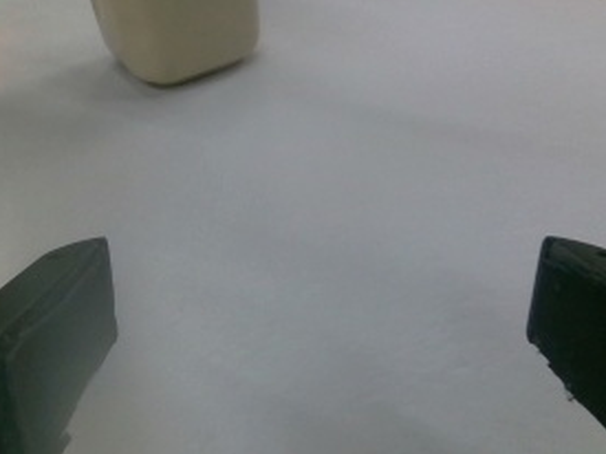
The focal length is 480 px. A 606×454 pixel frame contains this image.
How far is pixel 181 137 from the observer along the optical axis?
232 mm

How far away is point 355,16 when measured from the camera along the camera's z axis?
0.333 meters

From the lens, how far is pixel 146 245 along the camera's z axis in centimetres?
18.1

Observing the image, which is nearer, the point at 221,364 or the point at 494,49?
the point at 221,364

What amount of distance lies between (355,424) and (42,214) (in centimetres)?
15.1

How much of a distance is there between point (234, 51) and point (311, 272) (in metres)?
0.161

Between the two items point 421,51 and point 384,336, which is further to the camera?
point 421,51

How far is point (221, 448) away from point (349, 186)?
0.115 metres

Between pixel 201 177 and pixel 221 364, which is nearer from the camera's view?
pixel 221 364

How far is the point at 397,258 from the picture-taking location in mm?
173

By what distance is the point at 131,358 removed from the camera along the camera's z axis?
147 mm

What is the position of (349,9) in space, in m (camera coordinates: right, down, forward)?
(0.033, -0.154, 0.342)

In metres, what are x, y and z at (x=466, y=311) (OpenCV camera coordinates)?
(0.052, 0.027, 0.156)

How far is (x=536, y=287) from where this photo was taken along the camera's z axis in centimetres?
9.4

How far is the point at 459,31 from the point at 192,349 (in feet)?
0.868

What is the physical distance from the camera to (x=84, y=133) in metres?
0.238

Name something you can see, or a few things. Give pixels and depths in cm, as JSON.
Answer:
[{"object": "cup", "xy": [170, 16], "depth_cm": 23.9}]

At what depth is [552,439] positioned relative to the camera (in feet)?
0.417
